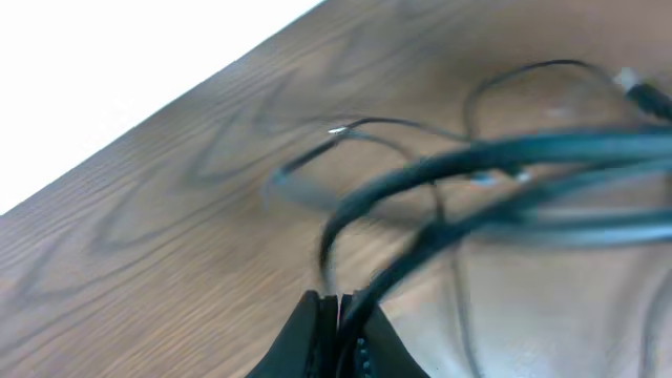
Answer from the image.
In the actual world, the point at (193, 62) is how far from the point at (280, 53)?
That's roughly 10.4 centimeters.
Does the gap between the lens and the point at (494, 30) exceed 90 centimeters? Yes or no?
No.
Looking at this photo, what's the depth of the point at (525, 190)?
It's roughly 35.0 centimeters from the lens.
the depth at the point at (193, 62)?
About 39.1 centimeters.
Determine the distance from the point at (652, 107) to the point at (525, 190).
I'd say 18.3 centimeters.
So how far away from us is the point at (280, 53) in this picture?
Close to 42.5 centimeters.
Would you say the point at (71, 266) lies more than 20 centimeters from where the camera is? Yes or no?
Yes.
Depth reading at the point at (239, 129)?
Approximately 39.0 centimeters.
